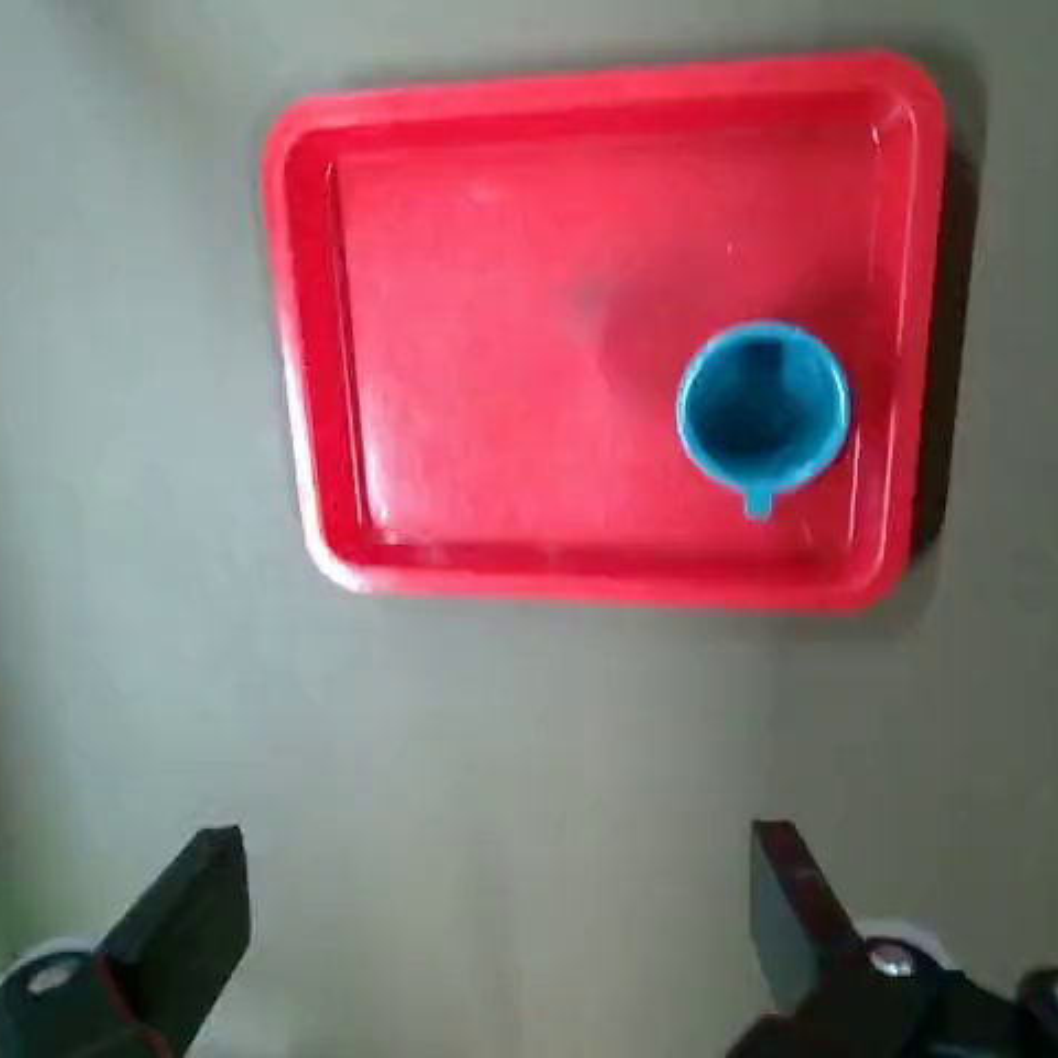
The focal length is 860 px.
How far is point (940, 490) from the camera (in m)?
0.444
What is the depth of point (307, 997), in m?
0.644
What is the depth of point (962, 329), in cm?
41.9
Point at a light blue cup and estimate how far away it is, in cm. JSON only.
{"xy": [761, 411], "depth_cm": 44.5}
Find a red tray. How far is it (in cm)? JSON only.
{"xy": [503, 331], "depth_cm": 46.5}
